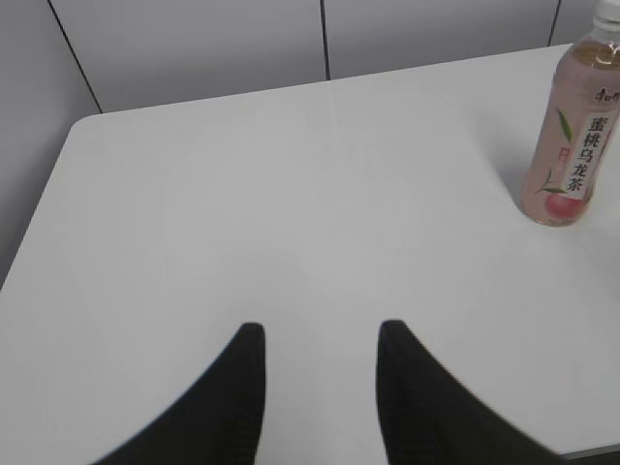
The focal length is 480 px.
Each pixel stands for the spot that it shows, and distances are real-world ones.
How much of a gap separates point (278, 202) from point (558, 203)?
290 mm

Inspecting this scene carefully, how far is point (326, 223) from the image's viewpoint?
0.520 metres

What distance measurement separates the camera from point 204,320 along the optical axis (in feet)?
1.468

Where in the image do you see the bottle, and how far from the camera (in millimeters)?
(573,135), 416 millimeters

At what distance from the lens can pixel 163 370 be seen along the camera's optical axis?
41.5 cm

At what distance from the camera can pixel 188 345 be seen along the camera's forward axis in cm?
43.0

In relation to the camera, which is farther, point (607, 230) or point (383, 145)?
point (383, 145)

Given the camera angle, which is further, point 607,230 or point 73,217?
point 73,217

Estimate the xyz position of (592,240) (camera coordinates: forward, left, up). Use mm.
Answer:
(466, -273, -23)

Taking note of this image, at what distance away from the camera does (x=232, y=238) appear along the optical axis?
1.703 feet

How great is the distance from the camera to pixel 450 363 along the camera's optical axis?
0.391 m

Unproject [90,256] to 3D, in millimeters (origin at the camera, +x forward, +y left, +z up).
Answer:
(524, 240, -43)

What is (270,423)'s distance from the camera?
371 millimetres

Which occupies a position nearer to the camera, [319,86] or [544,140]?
[544,140]

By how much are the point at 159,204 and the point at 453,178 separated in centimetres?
34.8

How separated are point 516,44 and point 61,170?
74.2 cm

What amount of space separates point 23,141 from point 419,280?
53.4 cm

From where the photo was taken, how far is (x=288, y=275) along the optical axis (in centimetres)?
47.5
